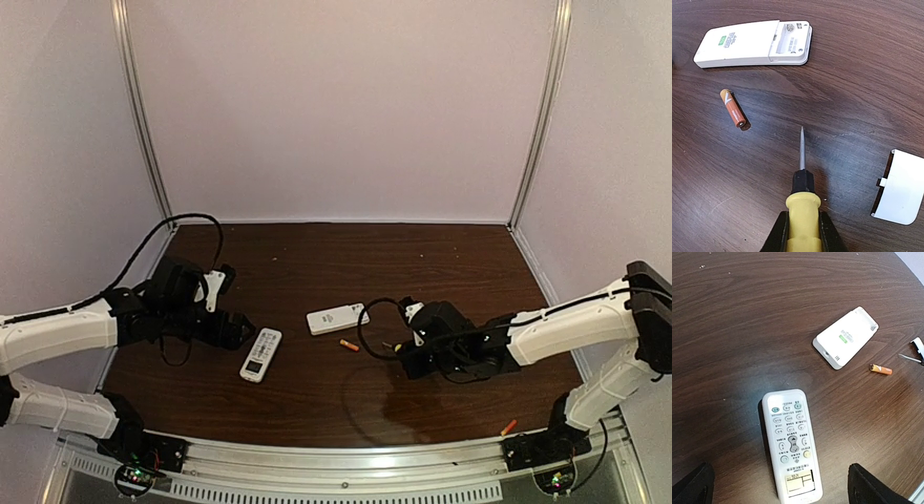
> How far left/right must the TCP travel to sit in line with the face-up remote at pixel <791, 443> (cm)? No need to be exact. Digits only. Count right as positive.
1
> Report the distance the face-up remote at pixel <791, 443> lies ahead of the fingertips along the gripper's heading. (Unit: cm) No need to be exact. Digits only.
7
